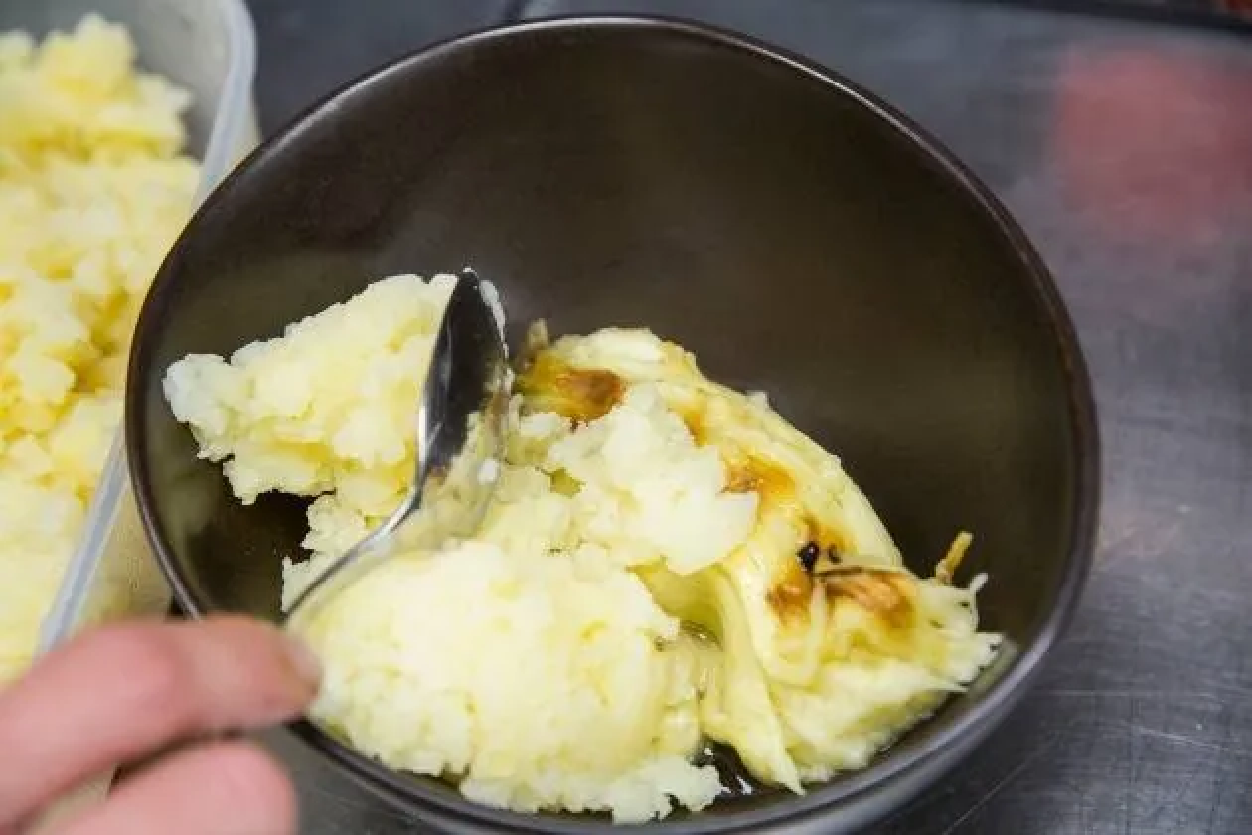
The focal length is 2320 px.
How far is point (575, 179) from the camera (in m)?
0.439
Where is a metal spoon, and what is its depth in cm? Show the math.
Location: (442, 446)
Edges: (311, 621), (497, 299)
Span in the image = sqrt((497 - 311)^2 + (621 - 299)^2) = 372 px
Actual span: about 6.3 cm
Depth = focal length * actual span / span in the image = 2320 * 6.3 / 372 = 39.3 cm
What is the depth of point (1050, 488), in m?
0.379
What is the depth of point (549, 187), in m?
0.439
